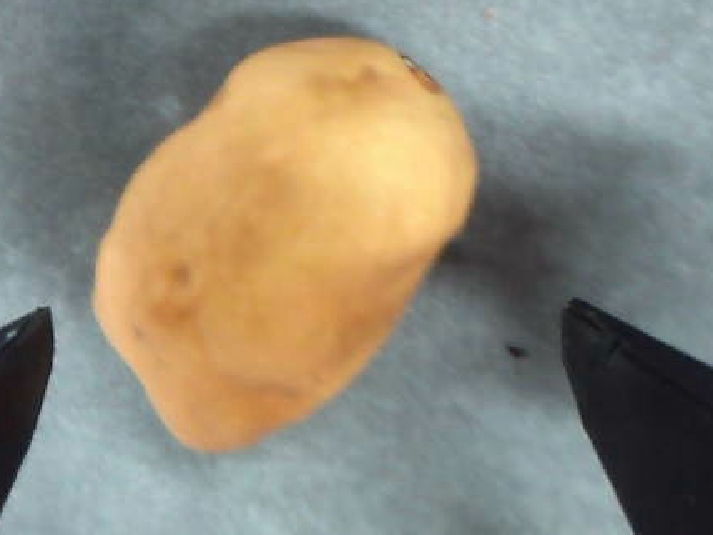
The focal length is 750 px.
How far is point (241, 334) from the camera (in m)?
0.14
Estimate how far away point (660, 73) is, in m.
0.16
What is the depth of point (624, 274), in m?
0.17
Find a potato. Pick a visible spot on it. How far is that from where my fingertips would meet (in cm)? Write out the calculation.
Where the fingertips would meet: at (309, 329), depth: about 13.3 cm
Potato: at (285, 235), depth: about 13.8 cm
Forward = object depth - fingertip depth = 13.8 - 13.3 = 0.5 cm
Right of the fingertips: about -0.5 cm
Down from the fingertips: about -1.6 cm
Straight-line distance = sqrt(forward^2 + right^2 + down^2) = sqrt(0.5^2 + (-0.5)^2 + (-1.6)^2) = 1.7 cm
